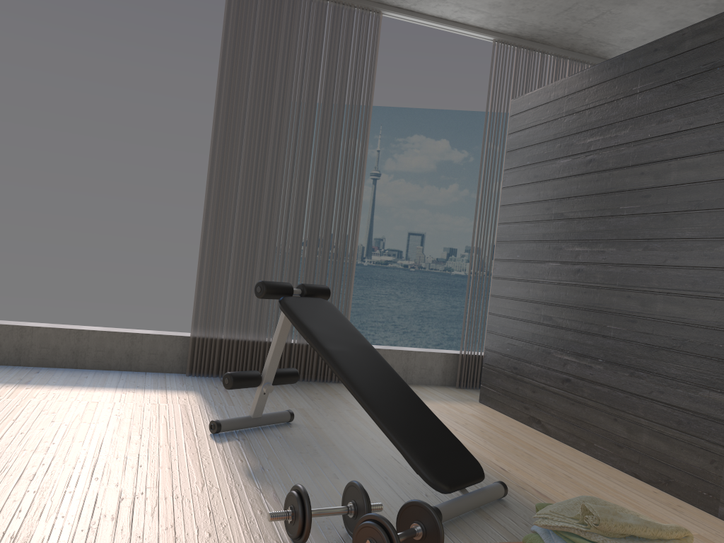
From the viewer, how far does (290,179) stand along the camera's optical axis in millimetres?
4404

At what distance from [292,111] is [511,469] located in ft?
9.13

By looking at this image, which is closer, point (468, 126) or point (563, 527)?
point (563, 527)

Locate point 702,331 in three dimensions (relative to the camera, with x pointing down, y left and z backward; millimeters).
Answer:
(260, -1463, -2695)

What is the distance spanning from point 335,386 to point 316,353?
271 mm

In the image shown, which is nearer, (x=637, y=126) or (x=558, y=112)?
(x=637, y=126)

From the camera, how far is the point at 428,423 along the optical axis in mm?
2533

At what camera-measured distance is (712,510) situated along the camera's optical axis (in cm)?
256

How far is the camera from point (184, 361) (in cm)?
431

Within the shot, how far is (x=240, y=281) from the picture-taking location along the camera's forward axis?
14.3 feet

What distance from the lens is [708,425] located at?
2.62m

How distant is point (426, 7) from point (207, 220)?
218 cm

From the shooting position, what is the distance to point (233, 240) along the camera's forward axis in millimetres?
4301

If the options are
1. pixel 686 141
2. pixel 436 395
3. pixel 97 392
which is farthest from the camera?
pixel 436 395

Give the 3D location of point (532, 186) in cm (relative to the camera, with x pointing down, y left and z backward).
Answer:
(-55, -110, -405)

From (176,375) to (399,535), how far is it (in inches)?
110

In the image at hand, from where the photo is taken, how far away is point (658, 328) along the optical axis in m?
2.93

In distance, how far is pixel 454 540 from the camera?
2051 mm

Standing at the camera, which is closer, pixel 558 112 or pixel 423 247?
pixel 558 112

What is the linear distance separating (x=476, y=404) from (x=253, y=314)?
5.49ft

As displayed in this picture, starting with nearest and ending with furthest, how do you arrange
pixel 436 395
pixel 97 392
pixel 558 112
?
1. pixel 97 392
2. pixel 558 112
3. pixel 436 395

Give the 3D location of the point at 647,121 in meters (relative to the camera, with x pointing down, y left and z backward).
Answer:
(-0.75, -1.43, -3.13)

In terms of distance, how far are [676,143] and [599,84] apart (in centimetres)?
74
